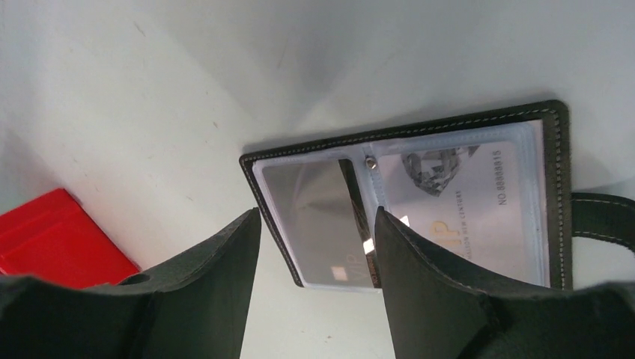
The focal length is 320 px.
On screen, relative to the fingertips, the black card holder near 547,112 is higher.
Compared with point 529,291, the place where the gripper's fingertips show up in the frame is higher.
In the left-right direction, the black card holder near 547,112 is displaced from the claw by 9 centimeters to the right.
